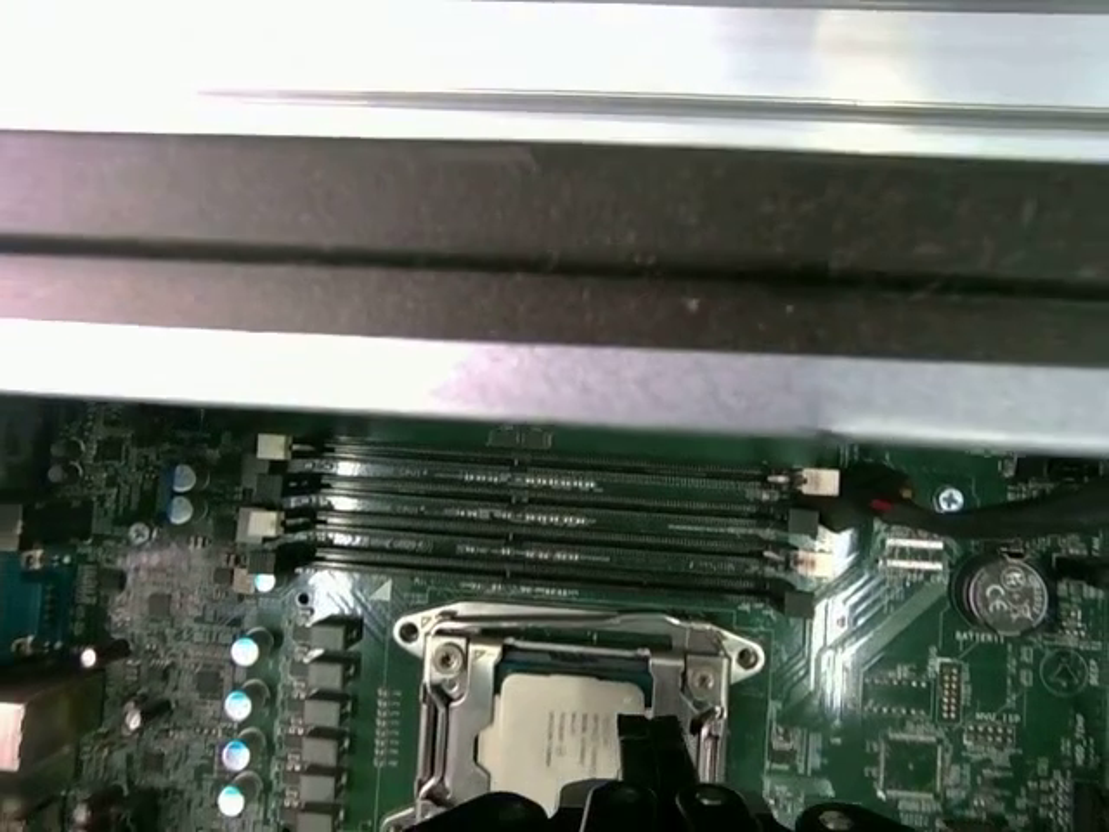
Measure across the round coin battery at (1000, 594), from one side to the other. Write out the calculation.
Actual span ~ 2.1 cm
Edges: (988, 626), (1017, 555)
Span in pixels = sqrt((1017 - 988)**2 + (626 - 555)**2) = 77 px
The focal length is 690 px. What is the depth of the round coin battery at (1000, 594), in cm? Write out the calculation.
Depth = focal length * actual span / span in pixels = 690 * 2.1 / 77 = 18.8 cm
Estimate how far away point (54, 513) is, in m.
0.19
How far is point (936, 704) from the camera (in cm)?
18.8
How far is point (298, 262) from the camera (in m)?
0.05
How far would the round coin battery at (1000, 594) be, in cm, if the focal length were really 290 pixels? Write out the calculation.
Depth = focal length * actual span / span in pixels = 290 * 2.1 / 77 = 7.9 cm
